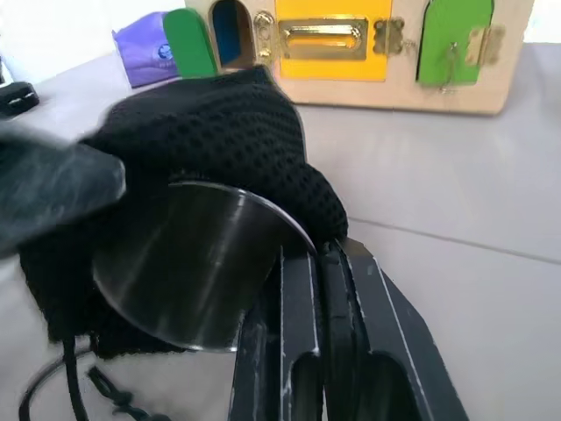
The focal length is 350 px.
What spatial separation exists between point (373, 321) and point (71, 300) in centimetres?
8.6

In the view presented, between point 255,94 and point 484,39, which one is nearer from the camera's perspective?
point 255,94

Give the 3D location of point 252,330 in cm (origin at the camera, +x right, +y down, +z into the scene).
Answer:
(-0.4, 2.2, 6.3)

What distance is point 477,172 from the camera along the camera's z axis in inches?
9.82

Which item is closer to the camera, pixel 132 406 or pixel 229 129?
pixel 229 129

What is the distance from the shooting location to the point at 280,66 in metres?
0.35

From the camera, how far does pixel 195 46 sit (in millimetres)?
352

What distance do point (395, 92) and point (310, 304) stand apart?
1.001 ft

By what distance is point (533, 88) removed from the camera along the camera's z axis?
0.33 meters

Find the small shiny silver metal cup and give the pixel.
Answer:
(197, 264)

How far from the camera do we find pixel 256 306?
0.222 ft

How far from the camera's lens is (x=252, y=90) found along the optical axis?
10.8 centimetres

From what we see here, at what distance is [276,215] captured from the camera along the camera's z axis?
0.09m

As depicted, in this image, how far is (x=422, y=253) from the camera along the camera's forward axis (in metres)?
0.20

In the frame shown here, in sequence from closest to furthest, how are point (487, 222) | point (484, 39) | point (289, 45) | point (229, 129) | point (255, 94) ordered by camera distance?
point (229, 129) → point (255, 94) → point (487, 222) → point (484, 39) → point (289, 45)

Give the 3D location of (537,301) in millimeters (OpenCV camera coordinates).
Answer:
(127, 44, 167)

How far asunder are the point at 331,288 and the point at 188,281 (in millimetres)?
46

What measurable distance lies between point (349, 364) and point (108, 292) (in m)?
0.08
